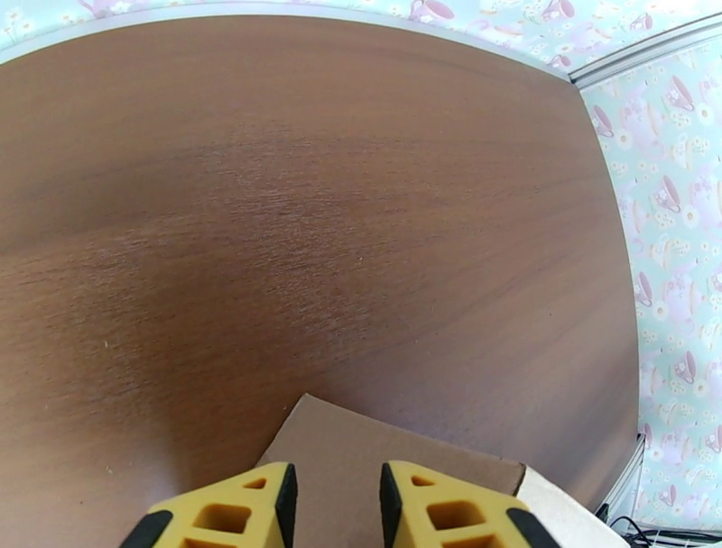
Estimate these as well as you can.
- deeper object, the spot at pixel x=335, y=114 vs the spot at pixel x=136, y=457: spot at pixel x=335, y=114
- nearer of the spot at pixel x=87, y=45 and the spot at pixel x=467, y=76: spot at pixel x=87, y=45
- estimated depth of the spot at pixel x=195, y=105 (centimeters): 21.3
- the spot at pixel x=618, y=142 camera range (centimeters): 51.2
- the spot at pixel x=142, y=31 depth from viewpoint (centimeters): 19.5
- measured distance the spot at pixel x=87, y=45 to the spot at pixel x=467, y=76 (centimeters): 35.4
